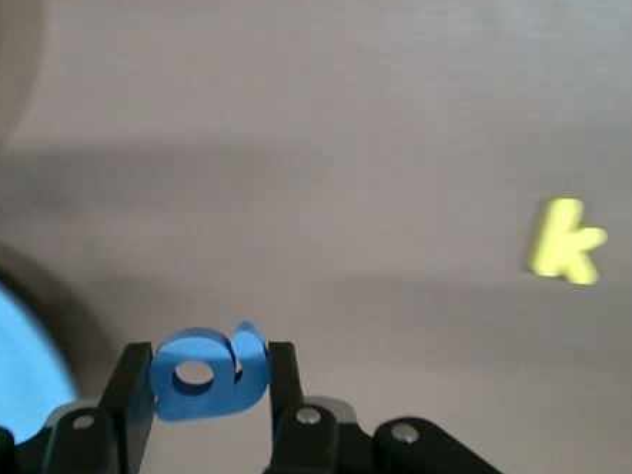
measured depth of the small blue letter seen at (241,386): 14.6 centimetres.
the small blue letter seen at (241,386) width: 3.2 centimetres.
